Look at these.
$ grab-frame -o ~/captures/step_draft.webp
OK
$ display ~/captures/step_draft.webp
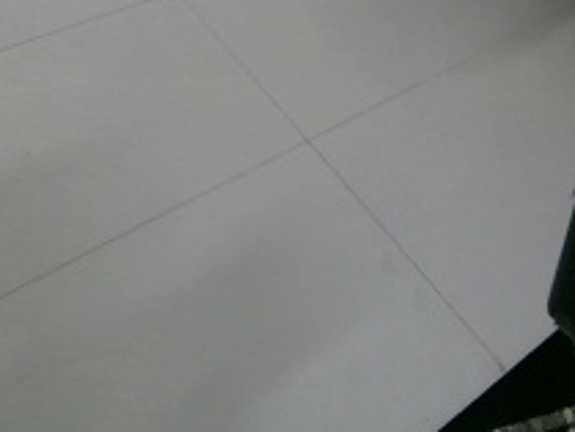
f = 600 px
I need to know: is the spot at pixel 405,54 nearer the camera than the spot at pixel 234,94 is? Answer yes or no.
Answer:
No
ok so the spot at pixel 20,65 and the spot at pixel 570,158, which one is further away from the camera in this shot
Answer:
The spot at pixel 570,158
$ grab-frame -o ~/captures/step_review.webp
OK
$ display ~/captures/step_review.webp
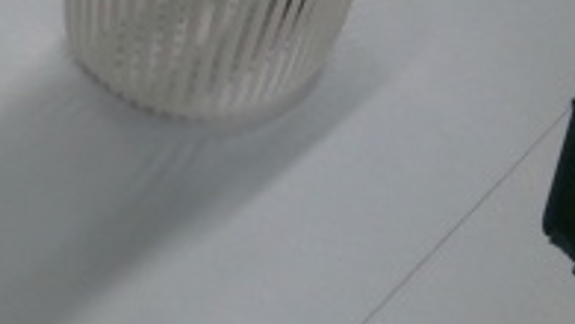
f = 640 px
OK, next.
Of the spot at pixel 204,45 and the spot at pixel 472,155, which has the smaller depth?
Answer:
The spot at pixel 204,45
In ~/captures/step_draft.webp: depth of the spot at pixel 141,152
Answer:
About 21.4 cm
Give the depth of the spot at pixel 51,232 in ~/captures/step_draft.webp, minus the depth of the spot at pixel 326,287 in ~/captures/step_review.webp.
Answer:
-4.2 cm
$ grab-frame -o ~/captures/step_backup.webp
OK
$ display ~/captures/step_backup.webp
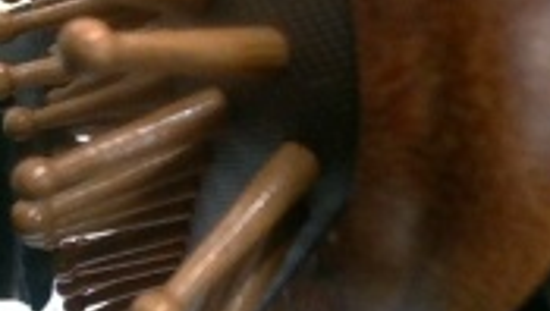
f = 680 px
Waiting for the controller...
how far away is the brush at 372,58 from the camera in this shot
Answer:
About 5.8 cm
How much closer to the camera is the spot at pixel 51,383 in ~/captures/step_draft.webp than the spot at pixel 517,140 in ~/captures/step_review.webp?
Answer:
14.3 cm
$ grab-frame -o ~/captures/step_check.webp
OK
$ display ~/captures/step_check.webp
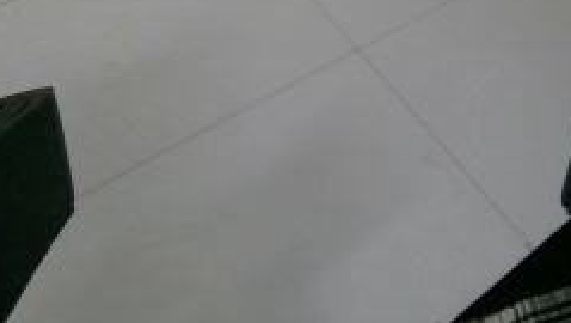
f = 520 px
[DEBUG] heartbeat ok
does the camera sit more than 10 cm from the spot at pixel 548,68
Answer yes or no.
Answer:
Yes
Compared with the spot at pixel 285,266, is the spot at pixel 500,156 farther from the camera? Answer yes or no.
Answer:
Yes
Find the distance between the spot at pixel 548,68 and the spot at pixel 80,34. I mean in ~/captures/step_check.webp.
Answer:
About 20.8 cm
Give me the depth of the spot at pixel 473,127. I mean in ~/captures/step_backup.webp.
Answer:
About 5.6 cm
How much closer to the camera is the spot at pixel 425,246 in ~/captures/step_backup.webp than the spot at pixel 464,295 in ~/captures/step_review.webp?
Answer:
18.4 cm
